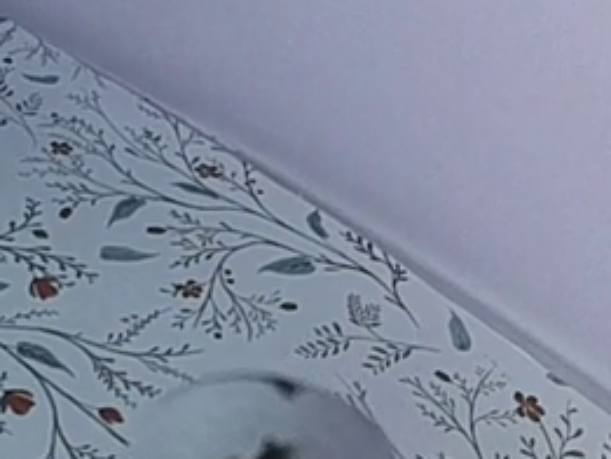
pixel (242, 230) distance to camera:
454 mm
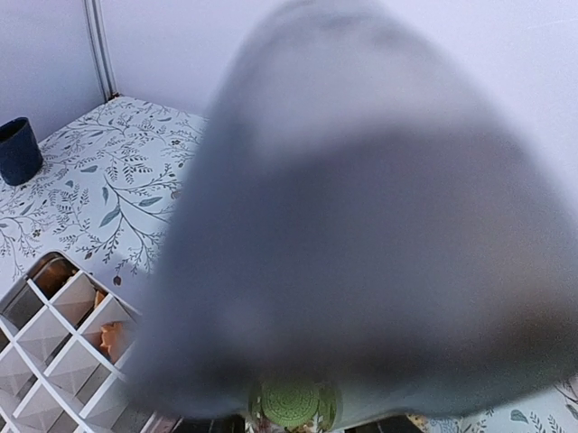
pixel (100, 246) distance to camera:
298 mm
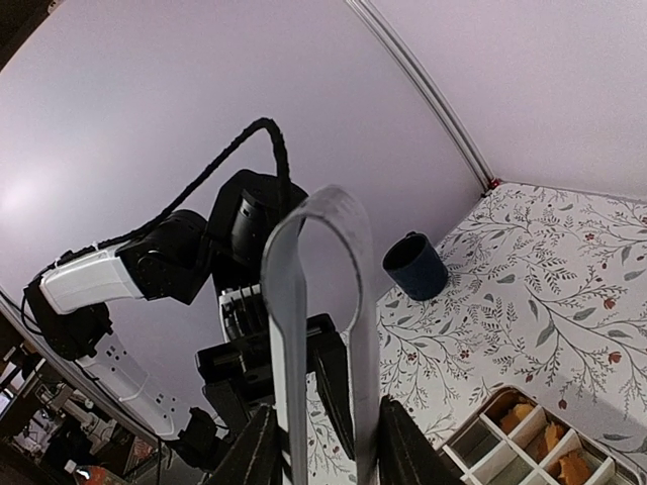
pixel (108, 438) distance to camera:
1012 mm
